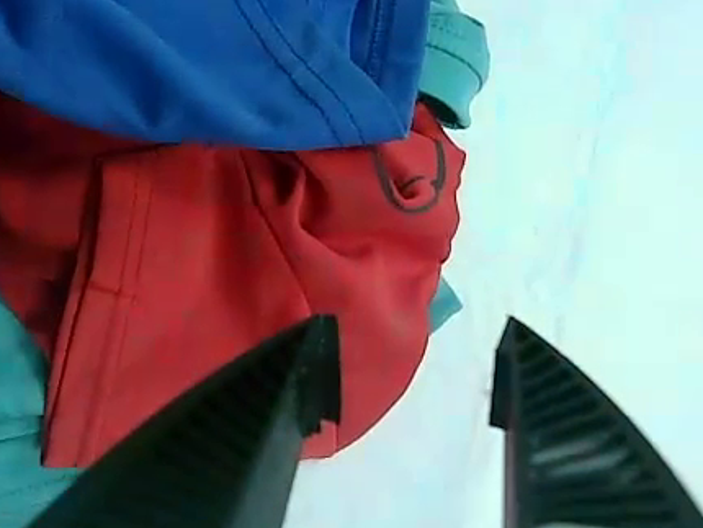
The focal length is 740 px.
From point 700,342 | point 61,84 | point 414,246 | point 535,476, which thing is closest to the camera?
point 535,476

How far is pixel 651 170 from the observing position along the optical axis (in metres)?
0.339

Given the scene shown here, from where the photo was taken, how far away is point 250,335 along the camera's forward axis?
0.258 meters

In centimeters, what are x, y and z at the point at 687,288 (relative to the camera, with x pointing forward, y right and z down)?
(33.1, 15.3, 1.1)

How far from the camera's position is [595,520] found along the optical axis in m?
0.085

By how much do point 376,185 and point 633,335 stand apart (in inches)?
6.08

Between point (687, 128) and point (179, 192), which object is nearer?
point (179, 192)

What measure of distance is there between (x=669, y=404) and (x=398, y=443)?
0.123m

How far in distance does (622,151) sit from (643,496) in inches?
10.95

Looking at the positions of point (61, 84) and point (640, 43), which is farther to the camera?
point (640, 43)

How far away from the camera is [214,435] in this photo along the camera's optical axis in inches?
4.01

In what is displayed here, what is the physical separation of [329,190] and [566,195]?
0.465ft

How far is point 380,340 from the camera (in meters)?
0.259

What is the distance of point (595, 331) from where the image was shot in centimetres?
31.9

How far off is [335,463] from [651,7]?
264mm

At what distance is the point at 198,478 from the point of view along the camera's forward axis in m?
0.094

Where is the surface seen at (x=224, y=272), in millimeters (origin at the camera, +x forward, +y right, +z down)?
(250, -43, 3)

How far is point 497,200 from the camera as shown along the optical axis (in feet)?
1.054

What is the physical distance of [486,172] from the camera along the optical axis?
32.3 centimetres

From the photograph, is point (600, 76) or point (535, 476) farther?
point (600, 76)

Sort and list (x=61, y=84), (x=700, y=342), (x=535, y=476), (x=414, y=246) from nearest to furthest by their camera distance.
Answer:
(x=535, y=476)
(x=61, y=84)
(x=414, y=246)
(x=700, y=342)

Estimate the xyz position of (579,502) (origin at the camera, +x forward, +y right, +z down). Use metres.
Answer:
(0.088, 0.027, 0.028)

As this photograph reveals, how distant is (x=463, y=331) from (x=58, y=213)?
0.162 metres
